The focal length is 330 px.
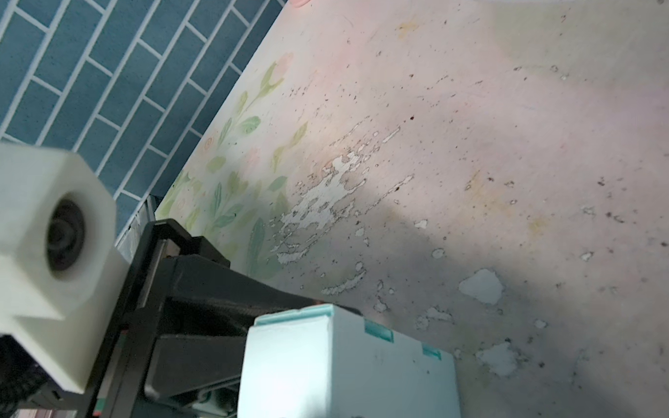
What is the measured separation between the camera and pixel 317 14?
44.6 centimetres

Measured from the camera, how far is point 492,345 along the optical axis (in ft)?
0.54

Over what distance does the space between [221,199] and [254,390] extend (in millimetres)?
337

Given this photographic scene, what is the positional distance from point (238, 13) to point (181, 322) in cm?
55.2

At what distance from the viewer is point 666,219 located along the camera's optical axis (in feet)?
0.49

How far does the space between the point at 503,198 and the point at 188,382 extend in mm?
182

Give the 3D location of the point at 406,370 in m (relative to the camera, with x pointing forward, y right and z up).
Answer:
(0.129, 0.029, -0.061)

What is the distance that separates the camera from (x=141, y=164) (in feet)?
1.89

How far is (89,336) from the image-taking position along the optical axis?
11.6cm

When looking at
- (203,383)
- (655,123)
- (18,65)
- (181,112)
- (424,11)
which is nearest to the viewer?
(203,383)

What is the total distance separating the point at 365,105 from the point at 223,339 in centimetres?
23.9

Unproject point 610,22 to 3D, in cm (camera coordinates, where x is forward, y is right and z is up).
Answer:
(20.4, 15.1, 9.5)

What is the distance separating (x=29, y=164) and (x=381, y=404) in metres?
0.12

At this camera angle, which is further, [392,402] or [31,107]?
[31,107]

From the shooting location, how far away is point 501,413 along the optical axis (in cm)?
15.0

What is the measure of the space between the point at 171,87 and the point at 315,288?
0.46m

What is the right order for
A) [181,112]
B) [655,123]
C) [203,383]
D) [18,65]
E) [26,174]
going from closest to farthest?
[26,174], [203,383], [655,123], [18,65], [181,112]

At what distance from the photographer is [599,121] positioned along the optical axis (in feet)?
0.60

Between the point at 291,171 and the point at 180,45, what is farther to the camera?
the point at 180,45

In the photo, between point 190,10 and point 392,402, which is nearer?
point 392,402

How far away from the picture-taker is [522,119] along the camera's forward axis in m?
0.21

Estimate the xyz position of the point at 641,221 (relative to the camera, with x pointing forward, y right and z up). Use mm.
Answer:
(153, 134, -6)

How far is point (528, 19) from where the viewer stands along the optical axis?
239mm
